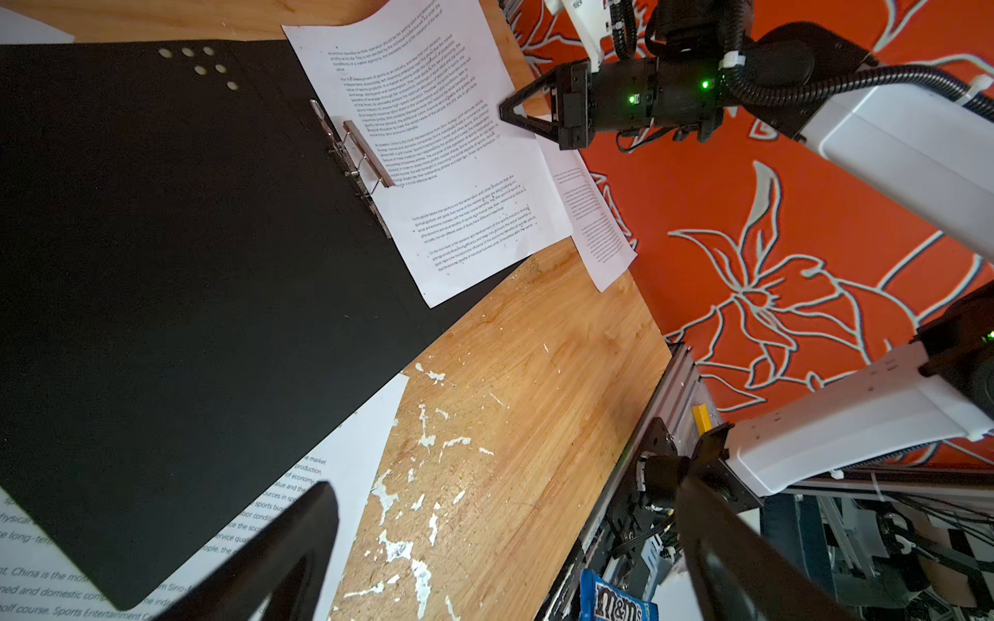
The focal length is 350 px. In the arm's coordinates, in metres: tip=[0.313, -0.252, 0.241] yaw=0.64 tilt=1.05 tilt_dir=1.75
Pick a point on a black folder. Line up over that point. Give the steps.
Black folder: pixel (212, 305)
Going straight down, the gripper lands at: (310, 480)
Offset right in the picture: about -0.086 m
Offset up in the picture: about 0.107 m
Picture right, in the arm's axes = (cos(yaw), sin(yaw)) = (cos(0.64), sin(0.64)) = (0.802, 0.597)
Picture up, in the arm's axes = (-sin(yaw), cos(yaw)) = (-0.597, 0.802)
Move = offset right * picture right + offset up * picture up = -0.086 * (0.802, 0.597) + 0.107 * (-0.597, 0.802) = (-0.133, 0.034) m
Target = tip + move = (0.313, -0.252) + (-0.133, 0.034) = (0.180, -0.218) m
Distance to move = sqrt((-0.133)^2 + 0.034^2) = 0.137 m
Lined up to begin with (within 0.02 m)? 0.137 >= 0.02, so no
